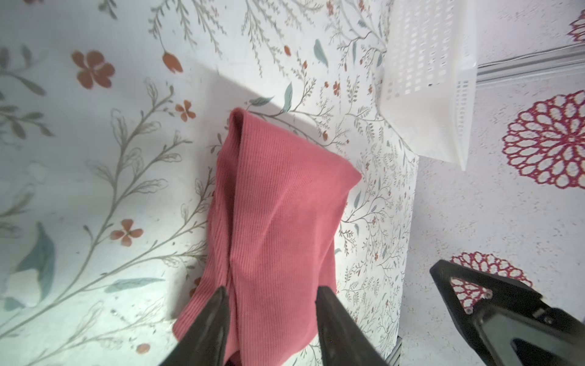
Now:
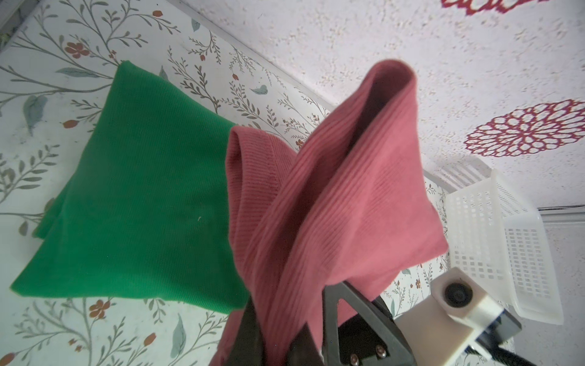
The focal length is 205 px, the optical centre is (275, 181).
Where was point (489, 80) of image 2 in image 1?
out of view
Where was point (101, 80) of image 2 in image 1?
out of view
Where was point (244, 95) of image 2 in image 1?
out of view
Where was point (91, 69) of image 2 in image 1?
out of view
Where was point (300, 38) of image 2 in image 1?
out of view
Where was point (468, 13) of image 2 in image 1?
out of view
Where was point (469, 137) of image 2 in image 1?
out of view
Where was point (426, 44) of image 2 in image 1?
out of view
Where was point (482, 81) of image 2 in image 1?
out of view
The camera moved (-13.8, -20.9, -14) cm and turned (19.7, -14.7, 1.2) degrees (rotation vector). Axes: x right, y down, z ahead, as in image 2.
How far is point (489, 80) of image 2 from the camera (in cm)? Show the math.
In image 1: out of view, so can't triangulate
Depth by eye ≈ 30.3 cm
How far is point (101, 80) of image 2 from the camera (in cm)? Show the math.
In image 1: out of view, so can't triangulate
Depth by eye ≈ 19.7 cm
